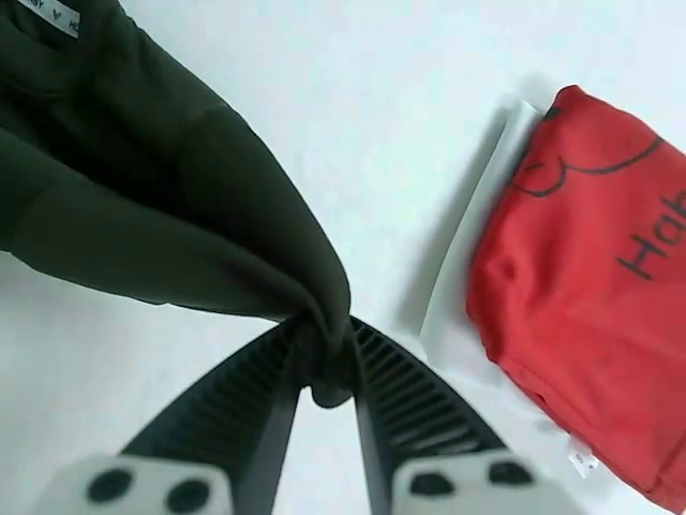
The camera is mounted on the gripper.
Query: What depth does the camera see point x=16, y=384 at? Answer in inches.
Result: 8.5 in
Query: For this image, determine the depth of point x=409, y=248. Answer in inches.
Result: 9.8 in
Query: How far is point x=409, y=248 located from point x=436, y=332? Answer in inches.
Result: 1.8 in
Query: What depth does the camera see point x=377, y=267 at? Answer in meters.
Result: 0.245 m
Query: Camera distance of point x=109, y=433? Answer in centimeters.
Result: 22.2 cm
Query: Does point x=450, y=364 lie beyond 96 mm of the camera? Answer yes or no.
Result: Yes
